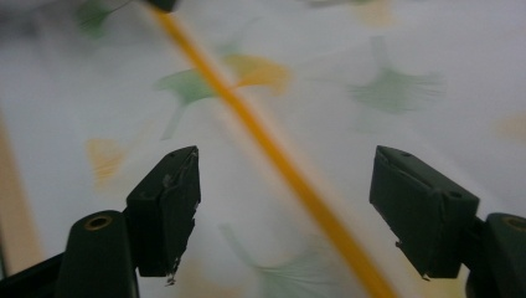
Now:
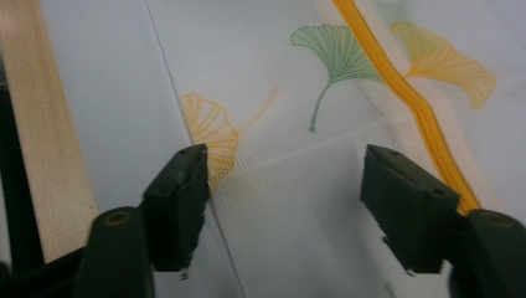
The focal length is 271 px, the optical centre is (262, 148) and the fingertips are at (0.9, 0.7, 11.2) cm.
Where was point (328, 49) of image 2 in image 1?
[182, 85]
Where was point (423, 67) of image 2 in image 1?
[245, 80]
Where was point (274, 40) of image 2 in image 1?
[145, 91]
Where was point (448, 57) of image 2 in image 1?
[263, 68]
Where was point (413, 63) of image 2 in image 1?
[239, 79]
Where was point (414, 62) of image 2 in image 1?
[240, 78]
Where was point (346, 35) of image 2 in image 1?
[193, 74]
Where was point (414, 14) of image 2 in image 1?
[242, 47]
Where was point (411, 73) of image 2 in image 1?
[236, 86]
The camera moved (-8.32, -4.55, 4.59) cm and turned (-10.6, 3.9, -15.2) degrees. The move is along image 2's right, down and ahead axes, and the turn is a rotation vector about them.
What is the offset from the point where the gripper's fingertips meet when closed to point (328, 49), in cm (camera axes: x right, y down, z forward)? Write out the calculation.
Match in image 1: (182, 85)
Lens distortion: small
Without the rotation = (182, 85) rotated by (10.6, -3.9, 15.2) degrees = (183, 4)
Parallax in x = 183 - 328 = -145 px
Pixels from centre = 183 - 262 = -79 px
Depth = (focal length * move right - pixels from centre * move ahead) / parallax = (271 * (-8.32) - (-79) * 4.59) / (-145) = (-2254.72 - (-362.61)) / (-145) = -1892.11 / (-145) = 13.0 cm
Right of the camera = (x - centre x) * depth / focal length = (328 - 262) * 13.0 / 271 = 3.2 cm
Down from the camera = (y - centre y) * depth / focal length = (49 - 148) * 13.0 / 271 = -4.7 cm
From the fingertips = (right, down, depth) - fingertips = (3.2, -4.7, 13.0) - (0.9, 0.7, 11.2) = (2.3, -5.4, 1.8) cm
If I closed now, would that point be between the fingertips? no
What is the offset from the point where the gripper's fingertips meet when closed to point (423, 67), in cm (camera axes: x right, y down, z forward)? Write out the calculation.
Match in image 1: (245, 80)
Lens distortion: small
Without the rotation = (245, 80) rotated by (10.6, -3.9, 15.2) degrees = (252, 19)
Parallax in x = 252 - 423 = -171 px
Pixels from centre = 252 - 262 = -10 px
Depth = (focal length * move right - pixels from centre * move ahead) / parallax = (271 * (-8.32) - (-10) * 4.59) / (-171) = (-2254.72 - (-45.9)) / (-171) = -2208.82 / (-171) = 12.9 cm
Right of the camera = (x - centre x) * depth / focal length = (423 - 262) * 12.9 / 271 = 7.7 cm
Down from the camera = (y - centre y) * depth / focal length = (67 - 148) * 12.9 / 271 = -3.9 cm
From the fingertips = (right, down, depth) - fingertips = (7.7, -3.9, 12.9) - (0.9, 0.7, 11.2) = (6.8, -4.6, 1.7) cm
If I closed now, would that point be between the fingertips? no
